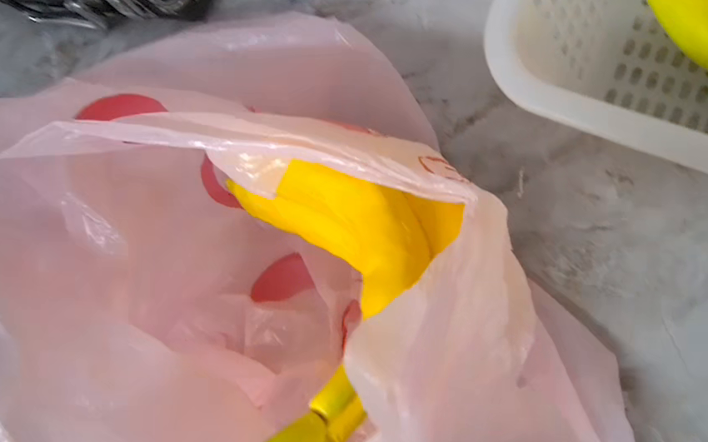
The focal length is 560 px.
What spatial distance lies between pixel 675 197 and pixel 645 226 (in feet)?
0.07

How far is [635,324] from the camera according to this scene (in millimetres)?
290

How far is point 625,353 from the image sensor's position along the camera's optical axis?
11.41 inches

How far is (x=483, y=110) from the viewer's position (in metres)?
0.35

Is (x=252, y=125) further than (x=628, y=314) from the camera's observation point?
No

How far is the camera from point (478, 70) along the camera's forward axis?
0.36 meters

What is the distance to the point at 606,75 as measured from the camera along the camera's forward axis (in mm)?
309

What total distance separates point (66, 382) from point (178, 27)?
1.012ft

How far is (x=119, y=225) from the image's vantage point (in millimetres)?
281

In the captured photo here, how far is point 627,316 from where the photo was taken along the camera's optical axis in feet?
0.96

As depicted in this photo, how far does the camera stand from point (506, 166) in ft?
1.11

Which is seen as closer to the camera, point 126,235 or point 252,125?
point 252,125

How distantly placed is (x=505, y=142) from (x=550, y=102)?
0.11 meters

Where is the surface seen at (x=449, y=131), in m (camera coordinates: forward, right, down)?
(0.359, 0.064, -0.055)

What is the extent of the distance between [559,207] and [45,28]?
0.49m

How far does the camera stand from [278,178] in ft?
0.79

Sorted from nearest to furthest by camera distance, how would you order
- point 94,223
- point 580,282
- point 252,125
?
point 252,125 < point 94,223 < point 580,282

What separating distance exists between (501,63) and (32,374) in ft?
0.76

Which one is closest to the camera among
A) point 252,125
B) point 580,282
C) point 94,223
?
point 252,125

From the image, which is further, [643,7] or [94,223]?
[643,7]

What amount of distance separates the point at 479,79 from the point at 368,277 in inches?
7.15

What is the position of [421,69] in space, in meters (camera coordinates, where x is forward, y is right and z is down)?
(0.376, 0.048, -0.098)

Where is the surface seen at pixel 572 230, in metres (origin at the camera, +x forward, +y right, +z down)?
(0.313, 0.129, 0.005)
